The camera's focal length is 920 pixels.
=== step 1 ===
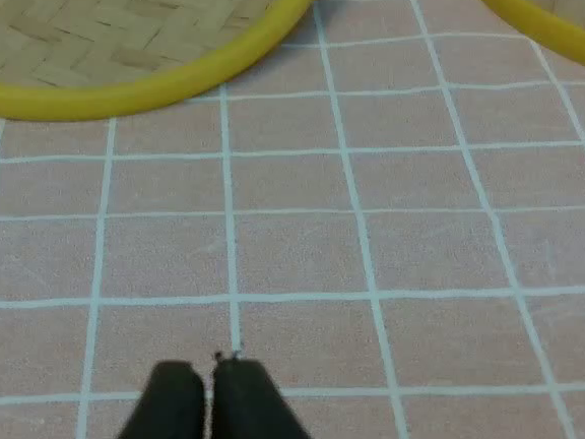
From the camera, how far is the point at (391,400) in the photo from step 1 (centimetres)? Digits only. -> 28.8
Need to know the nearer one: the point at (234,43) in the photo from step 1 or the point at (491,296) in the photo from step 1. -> point at (491,296) in the photo from step 1
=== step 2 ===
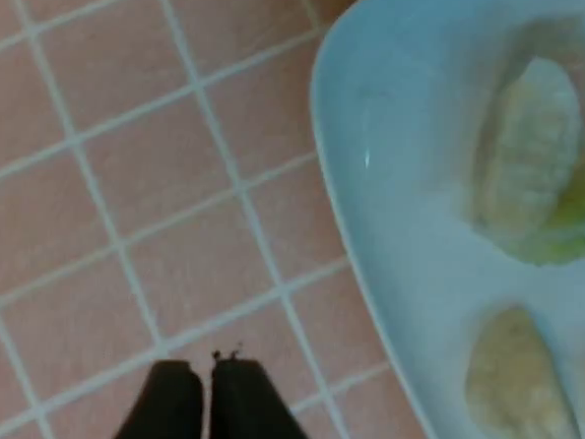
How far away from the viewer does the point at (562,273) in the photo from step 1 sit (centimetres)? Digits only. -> 33.1
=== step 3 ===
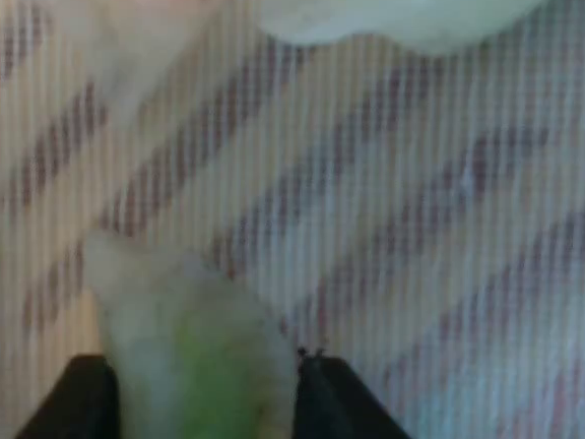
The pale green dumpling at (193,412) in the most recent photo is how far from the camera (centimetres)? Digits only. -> 11.0
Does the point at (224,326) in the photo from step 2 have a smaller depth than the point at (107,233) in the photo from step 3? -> Nope
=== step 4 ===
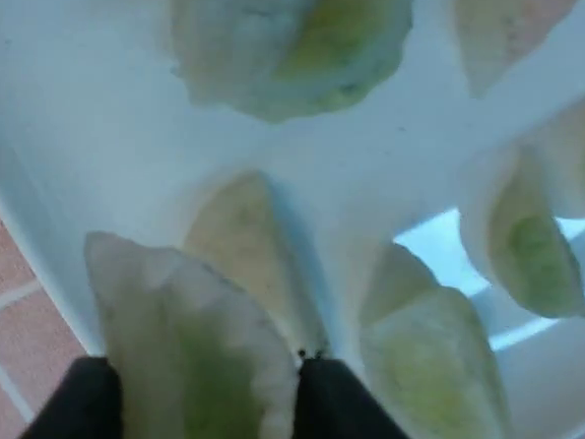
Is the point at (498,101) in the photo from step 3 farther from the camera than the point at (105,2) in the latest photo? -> Nope
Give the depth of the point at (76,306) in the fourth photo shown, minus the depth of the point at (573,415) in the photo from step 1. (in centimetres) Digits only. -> -9.2
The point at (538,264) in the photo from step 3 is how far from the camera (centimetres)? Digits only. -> 11.3
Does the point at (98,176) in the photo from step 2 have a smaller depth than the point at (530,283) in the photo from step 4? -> Nope
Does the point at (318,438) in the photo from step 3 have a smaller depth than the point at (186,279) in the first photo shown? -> Yep
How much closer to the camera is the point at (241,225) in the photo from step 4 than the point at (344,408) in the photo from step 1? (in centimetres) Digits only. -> 7.3
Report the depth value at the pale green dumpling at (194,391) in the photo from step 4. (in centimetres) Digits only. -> 12.0
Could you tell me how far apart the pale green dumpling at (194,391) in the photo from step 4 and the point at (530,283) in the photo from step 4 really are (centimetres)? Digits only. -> 14.3
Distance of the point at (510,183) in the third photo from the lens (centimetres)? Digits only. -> 11.2
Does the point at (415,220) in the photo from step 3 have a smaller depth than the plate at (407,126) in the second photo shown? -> Yep
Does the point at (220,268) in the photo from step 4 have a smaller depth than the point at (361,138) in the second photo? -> Yep
